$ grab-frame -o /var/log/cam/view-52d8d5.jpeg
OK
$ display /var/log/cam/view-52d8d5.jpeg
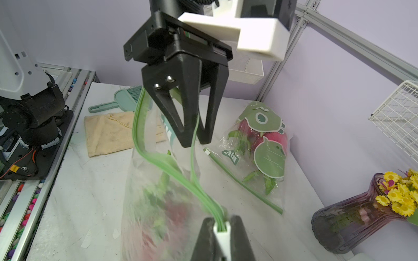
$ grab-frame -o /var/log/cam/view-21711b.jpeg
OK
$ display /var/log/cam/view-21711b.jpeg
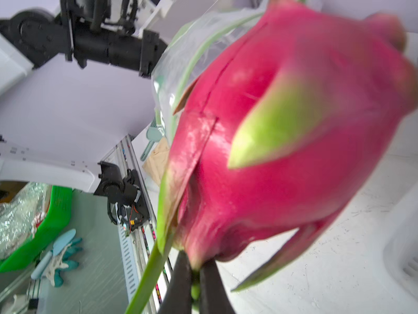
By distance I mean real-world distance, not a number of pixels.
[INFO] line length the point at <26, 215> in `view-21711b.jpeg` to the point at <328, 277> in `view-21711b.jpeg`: 91.8 centimeters
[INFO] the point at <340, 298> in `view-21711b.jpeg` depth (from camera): 28.2 centimeters
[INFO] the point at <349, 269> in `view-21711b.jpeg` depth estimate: 29.1 centimeters
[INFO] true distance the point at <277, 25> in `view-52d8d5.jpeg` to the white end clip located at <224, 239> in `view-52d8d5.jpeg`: 12.0 centimeters
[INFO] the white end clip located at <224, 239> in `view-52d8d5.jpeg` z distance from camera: 8.0 centimeters
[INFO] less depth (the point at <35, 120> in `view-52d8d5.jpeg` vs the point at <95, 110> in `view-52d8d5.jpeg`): the point at <35, 120> in `view-52d8d5.jpeg`
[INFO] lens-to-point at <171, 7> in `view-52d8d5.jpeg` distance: 16.8 centimeters
